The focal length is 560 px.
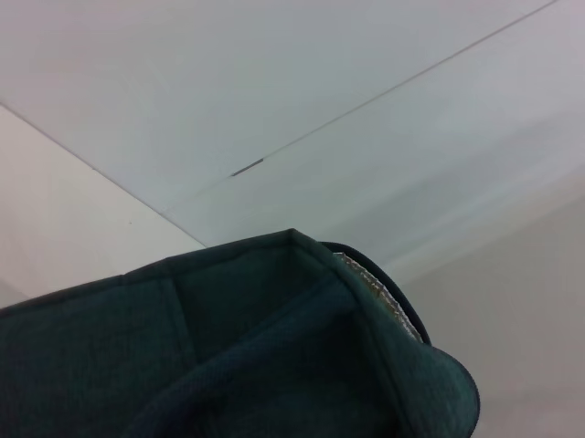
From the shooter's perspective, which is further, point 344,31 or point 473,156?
point 473,156

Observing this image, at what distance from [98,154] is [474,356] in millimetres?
1189

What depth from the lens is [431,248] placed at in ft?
4.29

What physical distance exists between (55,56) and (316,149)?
1.130ft

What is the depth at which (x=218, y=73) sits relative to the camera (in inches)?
19.72

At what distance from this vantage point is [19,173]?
0.42 metres

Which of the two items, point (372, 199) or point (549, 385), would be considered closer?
point (372, 199)

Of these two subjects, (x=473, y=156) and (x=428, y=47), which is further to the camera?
(x=473, y=156)

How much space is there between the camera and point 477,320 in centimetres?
145.4

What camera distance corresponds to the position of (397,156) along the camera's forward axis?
799mm

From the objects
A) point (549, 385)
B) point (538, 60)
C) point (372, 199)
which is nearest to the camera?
point (538, 60)

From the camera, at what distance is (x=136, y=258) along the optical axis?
550mm

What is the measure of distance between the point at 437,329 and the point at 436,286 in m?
0.11

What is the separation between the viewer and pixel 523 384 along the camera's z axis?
139.6 cm

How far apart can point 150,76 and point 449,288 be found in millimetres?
1190

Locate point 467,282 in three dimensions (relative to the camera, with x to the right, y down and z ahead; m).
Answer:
(0.478, 0.162, 1.481)

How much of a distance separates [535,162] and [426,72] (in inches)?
20.60

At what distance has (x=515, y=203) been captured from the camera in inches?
48.79

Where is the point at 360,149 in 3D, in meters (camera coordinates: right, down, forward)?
(0.097, -0.096, 0.735)

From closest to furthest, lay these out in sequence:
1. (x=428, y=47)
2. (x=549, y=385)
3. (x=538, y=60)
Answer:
(x=428, y=47) < (x=538, y=60) < (x=549, y=385)

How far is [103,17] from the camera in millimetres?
404

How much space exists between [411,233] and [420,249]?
14.5 centimetres

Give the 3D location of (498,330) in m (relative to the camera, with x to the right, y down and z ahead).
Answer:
(0.542, 0.281, 1.438)
